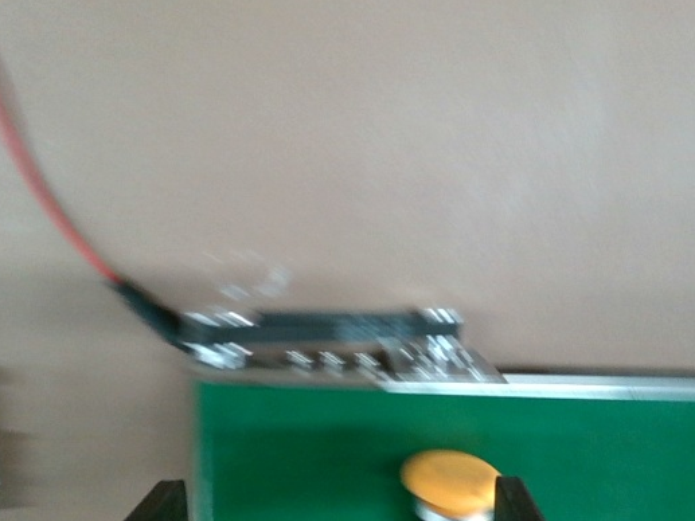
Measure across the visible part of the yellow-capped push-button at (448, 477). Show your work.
Real span ~ 2.7 cm
Endpoints: (442, 515), (454, 450)
Span in the image = sqrt((454 - 442)**2 + (515 - 450)**2) = 66 px
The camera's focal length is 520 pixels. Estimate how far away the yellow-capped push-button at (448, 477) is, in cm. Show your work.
Distance = focal length * real span / span in the image = 520 * 2.7 / 66 = 21.3 cm
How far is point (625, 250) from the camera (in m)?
0.294
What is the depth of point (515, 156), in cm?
28.1
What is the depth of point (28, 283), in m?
0.269
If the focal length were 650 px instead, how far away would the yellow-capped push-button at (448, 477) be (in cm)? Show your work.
Distance = focal length * real span / span in the image = 650 * 2.7 / 66 = 26.6 cm
